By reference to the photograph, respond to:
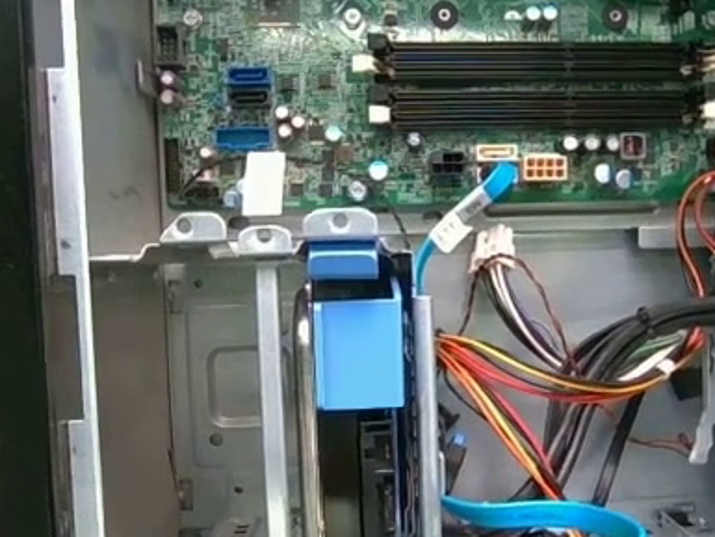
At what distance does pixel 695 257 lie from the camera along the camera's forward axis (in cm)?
31.8

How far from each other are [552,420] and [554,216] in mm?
96

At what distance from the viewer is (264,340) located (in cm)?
17.9

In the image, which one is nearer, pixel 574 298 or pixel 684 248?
pixel 684 248

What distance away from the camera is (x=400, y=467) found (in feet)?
0.598

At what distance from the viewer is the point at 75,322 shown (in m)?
0.167

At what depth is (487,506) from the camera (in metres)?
0.224

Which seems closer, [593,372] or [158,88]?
[593,372]

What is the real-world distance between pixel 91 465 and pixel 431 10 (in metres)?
0.230

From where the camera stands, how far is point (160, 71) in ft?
1.019

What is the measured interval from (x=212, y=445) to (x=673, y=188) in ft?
0.766

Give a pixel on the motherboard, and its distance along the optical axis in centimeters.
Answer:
[450,10], 31.3 centimeters

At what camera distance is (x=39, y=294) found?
6.29 inches

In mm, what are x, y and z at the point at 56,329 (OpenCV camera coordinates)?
(-64, 13, 164)

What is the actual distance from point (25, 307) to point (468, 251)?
0.666 ft

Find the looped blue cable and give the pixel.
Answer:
[552,521]

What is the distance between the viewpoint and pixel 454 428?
0.327 m

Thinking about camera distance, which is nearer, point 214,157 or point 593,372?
point 593,372

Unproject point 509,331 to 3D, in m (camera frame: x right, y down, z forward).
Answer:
(0.068, 0.028, 0.324)
